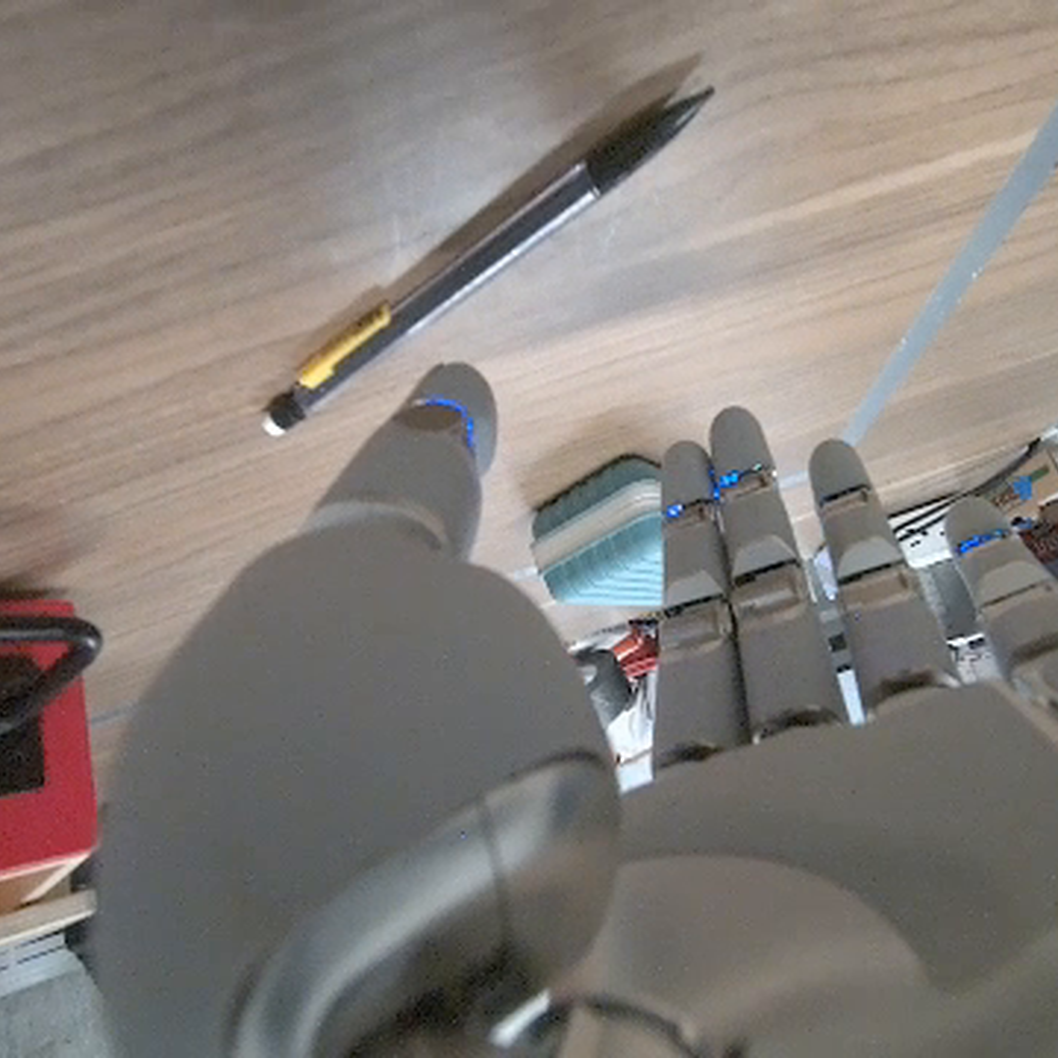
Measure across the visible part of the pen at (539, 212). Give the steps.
Physical span ≈ 14.2 cm
Opposite edges: (266, 416), (702, 91)
Apparent span = √((702 - 266)² + (416 - 91)²) = 544 px
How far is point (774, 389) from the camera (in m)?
0.292
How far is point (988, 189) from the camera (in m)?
0.212
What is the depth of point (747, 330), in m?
0.242
